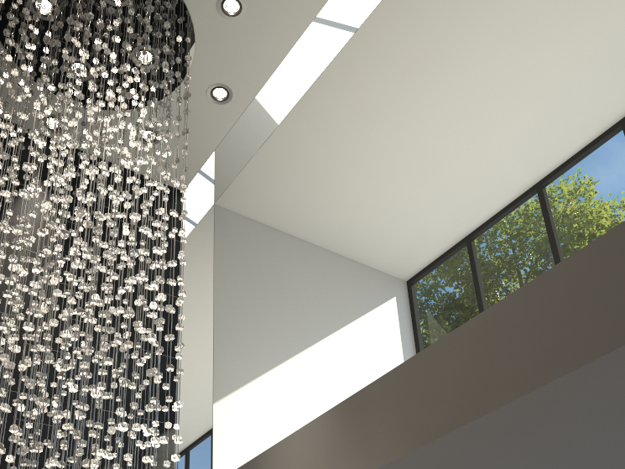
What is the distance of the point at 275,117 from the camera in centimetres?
598

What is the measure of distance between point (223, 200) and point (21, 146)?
2.06 m

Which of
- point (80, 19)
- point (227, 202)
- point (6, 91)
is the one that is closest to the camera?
point (80, 19)

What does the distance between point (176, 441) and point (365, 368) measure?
11.0 ft

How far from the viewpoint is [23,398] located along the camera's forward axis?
11.9ft

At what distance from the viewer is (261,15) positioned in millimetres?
5302

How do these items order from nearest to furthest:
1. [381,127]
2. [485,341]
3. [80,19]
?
[485,341] → [80,19] → [381,127]

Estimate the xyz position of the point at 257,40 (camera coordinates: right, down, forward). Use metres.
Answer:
(-0.37, -1.30, 5.45)

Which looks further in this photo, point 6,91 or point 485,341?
point 6,91

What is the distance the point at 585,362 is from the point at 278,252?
428 cm

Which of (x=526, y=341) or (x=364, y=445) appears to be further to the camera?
(x=364, y=445)

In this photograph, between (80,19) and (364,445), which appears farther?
(80,19)

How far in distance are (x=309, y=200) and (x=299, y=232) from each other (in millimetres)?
462

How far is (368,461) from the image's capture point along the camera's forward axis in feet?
12.1

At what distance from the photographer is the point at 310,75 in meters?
5.69

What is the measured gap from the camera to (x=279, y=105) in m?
5.89

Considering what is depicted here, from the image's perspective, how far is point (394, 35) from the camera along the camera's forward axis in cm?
547

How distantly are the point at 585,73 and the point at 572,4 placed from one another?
25.0 inches

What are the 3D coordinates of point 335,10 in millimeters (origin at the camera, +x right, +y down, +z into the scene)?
(156, -1457, 5301)

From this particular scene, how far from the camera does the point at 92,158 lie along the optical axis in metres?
4.73

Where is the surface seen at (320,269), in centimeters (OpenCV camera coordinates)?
(7, 34, 707)

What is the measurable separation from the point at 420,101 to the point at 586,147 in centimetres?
157

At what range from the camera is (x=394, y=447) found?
3.56 metres
